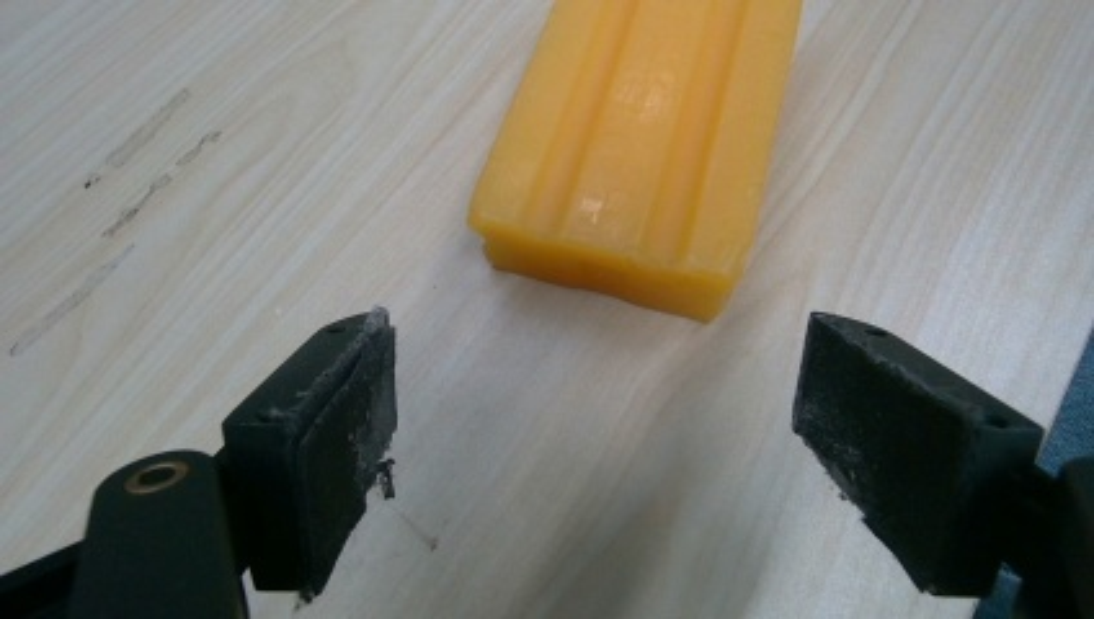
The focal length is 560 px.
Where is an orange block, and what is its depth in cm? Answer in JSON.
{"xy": [638, 137], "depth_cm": 14.5}
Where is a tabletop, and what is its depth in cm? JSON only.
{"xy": [259, 156], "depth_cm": 19.5}
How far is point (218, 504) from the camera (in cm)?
5.8
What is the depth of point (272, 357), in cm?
16.7
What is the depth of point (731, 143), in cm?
14.2
